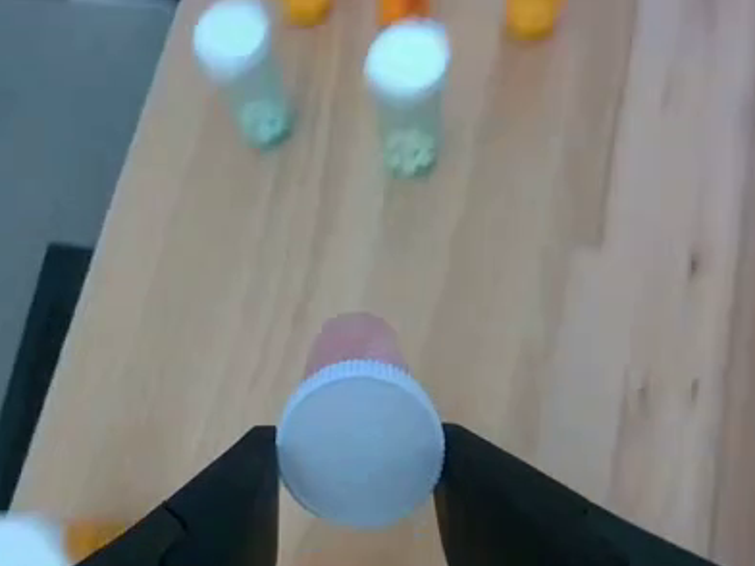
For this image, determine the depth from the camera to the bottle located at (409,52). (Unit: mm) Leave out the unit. 202
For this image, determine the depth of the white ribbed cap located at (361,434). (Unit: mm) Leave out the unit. 95
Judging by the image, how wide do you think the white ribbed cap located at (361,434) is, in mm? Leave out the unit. 25
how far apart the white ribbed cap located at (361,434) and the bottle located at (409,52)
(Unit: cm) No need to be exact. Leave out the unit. 15
